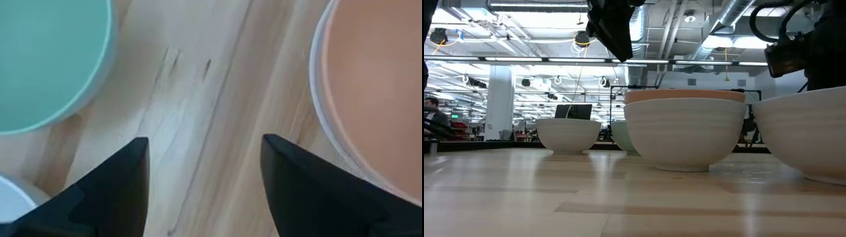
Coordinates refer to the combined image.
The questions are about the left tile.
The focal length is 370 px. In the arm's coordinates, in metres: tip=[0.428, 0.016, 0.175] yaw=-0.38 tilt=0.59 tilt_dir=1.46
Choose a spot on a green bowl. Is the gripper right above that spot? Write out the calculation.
Green bowl: at (16, 29)
Where the gripper would land: (225, 162)
Offset right in the picture ~ -0.176 m
Offset up in the picture ~ 0.115 m
Picture right, in the arm's axes = (cos(yaw), sin(yaw)) = (cos(-0.38), sin(-0.38)) = (0.929, -0.371)
Picture up, in the arm's axes = (-sin(yaw), cos(yaw)) = (0.371, 0.929)
Move = offset right * picture right + offset up * picture up = -0.176 * (0.929, -0.371) + 0.115 * (0.371, 0.929) = (-0.121, 0.172) m
Goal = tip + move = (0.428, 0.016) + (-0.121, 0.172) = (0.307, 0.188) m
Distance to move = sqrt((-0.121)**2 + 0.172**2) = 0.210 m
Lined up (within 0.02 m)? 0.210 >= 0.02, so no
